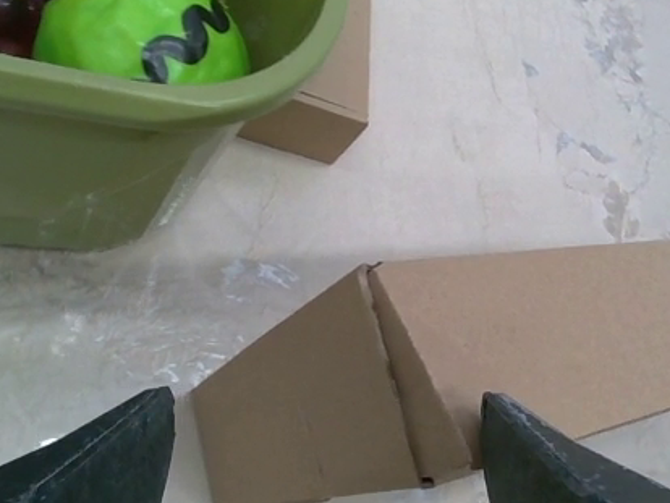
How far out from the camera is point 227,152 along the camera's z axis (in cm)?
38.3

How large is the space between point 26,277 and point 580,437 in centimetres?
25.8

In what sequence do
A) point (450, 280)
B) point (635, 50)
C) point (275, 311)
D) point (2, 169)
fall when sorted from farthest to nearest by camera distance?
point (635, 50), point (275, 311), point (2, 169), point (450, 280)

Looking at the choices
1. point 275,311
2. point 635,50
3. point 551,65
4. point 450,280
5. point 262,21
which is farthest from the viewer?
point 635,50

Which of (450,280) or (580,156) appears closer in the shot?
(450,280)

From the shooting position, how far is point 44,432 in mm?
282

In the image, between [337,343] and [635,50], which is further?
[635,50]

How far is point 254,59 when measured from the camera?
0.923 feet

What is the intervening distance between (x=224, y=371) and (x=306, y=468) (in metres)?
0.08

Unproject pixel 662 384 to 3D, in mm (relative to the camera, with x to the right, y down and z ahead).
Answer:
(104, 42, 192)

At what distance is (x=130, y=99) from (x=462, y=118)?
1.166 ft

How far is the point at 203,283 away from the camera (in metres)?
0.34

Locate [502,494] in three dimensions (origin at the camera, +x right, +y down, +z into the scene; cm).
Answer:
(3.4, 4.9, 12.3)

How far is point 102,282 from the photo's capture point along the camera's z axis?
320mm

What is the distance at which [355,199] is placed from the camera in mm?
413

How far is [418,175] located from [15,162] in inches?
11.29

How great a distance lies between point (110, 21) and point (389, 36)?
11.77 inches

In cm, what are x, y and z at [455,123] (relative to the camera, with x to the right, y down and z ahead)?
(9.2, -9.7, 48.5)

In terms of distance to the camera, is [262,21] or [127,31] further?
[262,21]

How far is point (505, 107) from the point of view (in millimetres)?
520

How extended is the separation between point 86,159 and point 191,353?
0.459 ft

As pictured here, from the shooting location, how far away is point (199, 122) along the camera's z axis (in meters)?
0.19

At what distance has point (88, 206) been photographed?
0.25m
